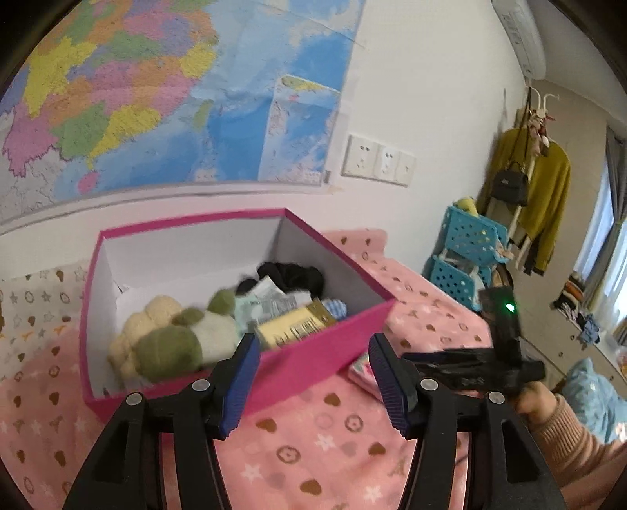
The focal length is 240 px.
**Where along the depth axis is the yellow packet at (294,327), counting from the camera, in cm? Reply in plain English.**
The z-distance from the camera to the yellow packet at (294,327) is 22.2cm.

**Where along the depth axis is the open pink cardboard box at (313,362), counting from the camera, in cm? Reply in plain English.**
The z-distance from the camera to the open pink cardboard box at (313,362) is 21.0cm.

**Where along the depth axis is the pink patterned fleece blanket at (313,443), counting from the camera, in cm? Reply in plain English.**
The z-distance from the camera to the pink patterned fleece blanket at (313,443) is 19.4cm.

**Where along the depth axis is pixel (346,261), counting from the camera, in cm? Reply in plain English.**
The z-distance from the camera to pixel (346,261) is 30.0cm.

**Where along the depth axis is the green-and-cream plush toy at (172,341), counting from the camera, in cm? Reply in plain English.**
The z-distance from the camera to the green-and-cream plush toy at (172,341) is 17.7cm.

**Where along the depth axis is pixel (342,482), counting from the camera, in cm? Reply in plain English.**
The z-distance from the camera to pixel (342,482) is 16.0cm.

